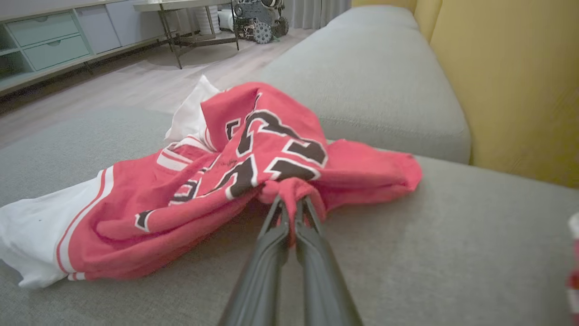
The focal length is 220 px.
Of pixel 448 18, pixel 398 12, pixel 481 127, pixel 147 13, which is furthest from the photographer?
pixel 147 13

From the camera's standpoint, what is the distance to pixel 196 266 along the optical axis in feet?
0.57

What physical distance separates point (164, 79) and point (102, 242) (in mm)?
1857

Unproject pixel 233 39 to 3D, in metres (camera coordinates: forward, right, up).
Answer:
(2.179, -0.562, 1.413)

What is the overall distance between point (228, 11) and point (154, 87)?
1.93 meters

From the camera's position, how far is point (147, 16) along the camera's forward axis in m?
1.96

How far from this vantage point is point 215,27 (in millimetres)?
2815

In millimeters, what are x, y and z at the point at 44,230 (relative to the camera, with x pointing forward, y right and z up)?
(176, -204, -40)

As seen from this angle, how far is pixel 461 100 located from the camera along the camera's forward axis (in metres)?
0.54

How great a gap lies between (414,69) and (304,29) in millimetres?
2996

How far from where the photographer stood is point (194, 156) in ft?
0.82

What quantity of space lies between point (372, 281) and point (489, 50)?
591mm

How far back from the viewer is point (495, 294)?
152 millimetres

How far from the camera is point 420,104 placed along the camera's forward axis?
45.9 centimetres

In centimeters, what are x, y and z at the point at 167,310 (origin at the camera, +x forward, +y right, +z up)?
(15.2, -8.5, -8.9)

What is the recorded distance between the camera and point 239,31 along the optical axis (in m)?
2.58

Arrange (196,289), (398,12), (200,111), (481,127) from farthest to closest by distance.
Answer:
(398,12), (481,127), (200,111), (196,289)

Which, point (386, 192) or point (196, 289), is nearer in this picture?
point (196, 289)

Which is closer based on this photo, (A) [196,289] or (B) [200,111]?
(A) [196,289]

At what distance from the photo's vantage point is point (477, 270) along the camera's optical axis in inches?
6.53

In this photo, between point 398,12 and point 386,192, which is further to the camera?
point 398,12

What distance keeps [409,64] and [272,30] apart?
2.32 meters

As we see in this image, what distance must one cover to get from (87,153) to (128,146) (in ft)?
0.19
